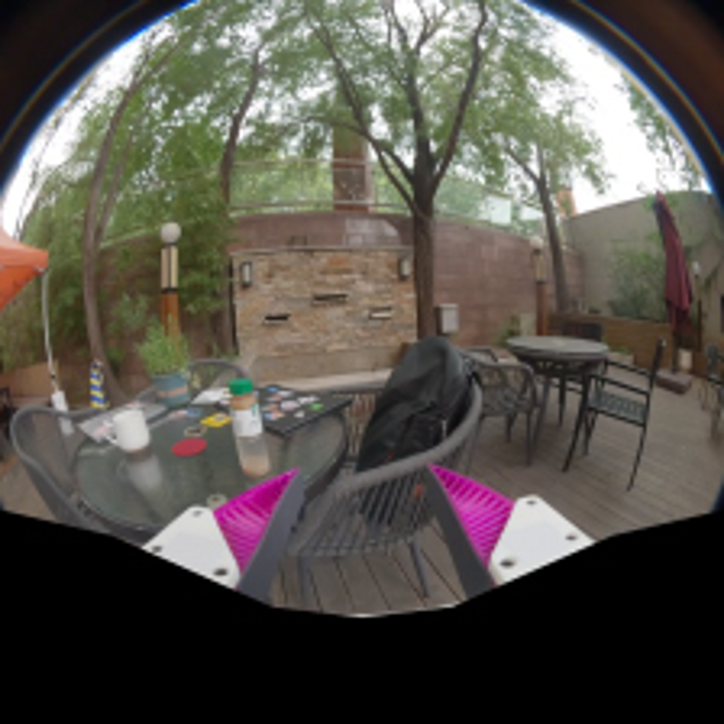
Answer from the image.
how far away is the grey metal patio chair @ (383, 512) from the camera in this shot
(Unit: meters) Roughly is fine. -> Around 0.55 meters.
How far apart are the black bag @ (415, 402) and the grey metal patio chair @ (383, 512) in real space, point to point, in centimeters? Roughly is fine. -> Around 29 centimeters.
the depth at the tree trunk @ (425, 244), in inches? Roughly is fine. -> Around 155 inches.
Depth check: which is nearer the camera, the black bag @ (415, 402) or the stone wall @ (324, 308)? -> The black bag.
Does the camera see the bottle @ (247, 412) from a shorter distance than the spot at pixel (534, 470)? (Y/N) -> Y.
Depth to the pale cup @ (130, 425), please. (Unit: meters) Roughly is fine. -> Around 0.48 meters.
